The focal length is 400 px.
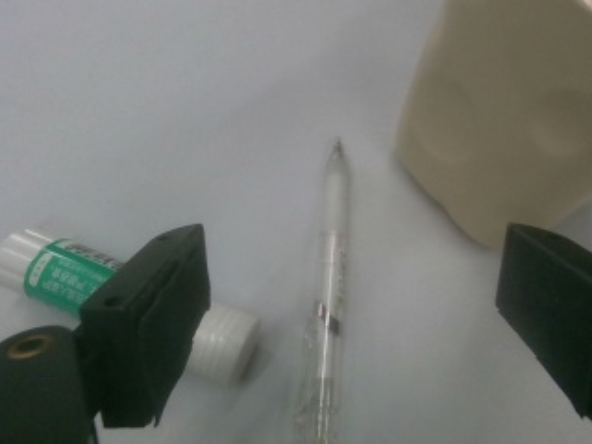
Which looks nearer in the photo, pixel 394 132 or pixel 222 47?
pixel 394 132

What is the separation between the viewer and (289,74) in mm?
226

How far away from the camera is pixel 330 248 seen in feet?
0.562

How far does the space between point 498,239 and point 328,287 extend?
74 millimetres

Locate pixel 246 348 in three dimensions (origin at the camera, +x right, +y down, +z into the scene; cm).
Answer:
(-1.7, 4.4, 13.9)

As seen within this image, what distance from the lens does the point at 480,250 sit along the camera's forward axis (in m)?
0.179

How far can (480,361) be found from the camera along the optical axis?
0.156 meters

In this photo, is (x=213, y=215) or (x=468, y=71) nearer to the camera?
(x=468, y=71)

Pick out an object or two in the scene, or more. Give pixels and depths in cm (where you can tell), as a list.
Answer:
- cream cup (552, 102): 10.9 cm
- green-and-white glue stick (61, 272): 14.4 cm
- clear pen (330, 285)

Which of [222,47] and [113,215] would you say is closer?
[113,215]

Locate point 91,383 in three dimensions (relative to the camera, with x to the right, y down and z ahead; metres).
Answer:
(-0.033, 0.026, 0.066)

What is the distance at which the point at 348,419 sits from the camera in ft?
0.480

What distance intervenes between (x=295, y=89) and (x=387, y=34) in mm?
76

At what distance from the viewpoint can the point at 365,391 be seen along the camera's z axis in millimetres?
150

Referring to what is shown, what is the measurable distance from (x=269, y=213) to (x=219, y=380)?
75 millimetres

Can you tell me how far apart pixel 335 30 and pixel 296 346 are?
0.190 m

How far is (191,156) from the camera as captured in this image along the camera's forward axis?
19.8cm

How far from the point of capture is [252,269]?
172 millimetres
